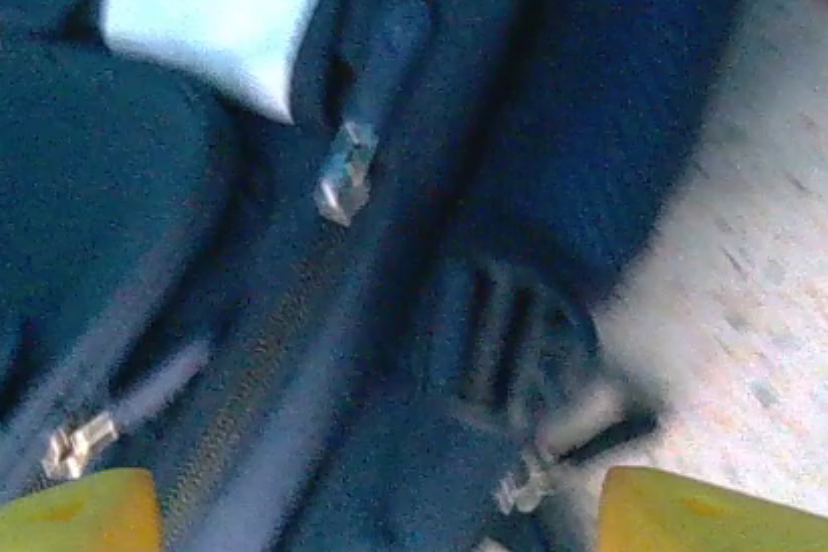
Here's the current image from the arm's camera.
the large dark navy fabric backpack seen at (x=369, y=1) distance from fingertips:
11 centimeters
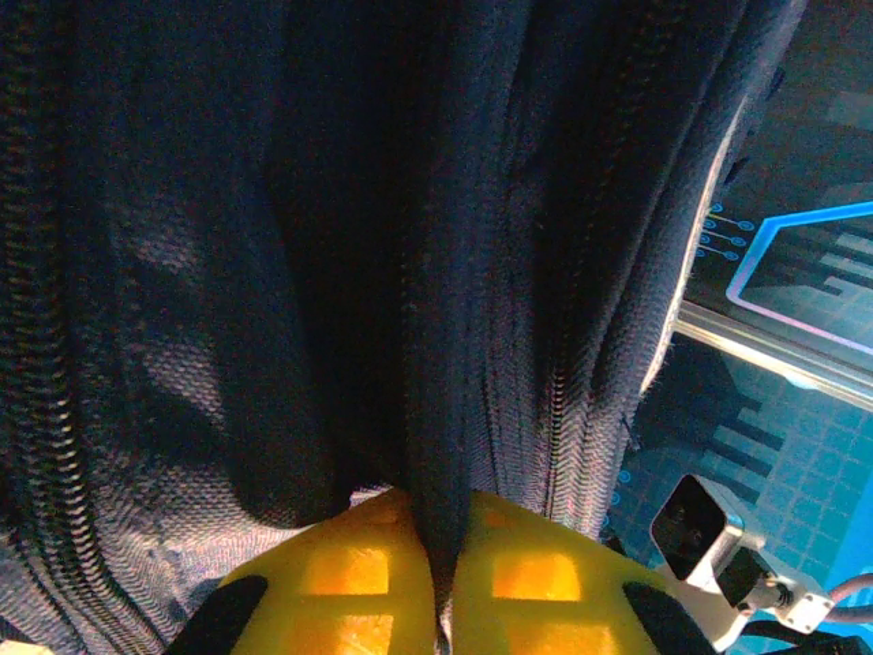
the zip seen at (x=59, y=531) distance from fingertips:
6 centimeters
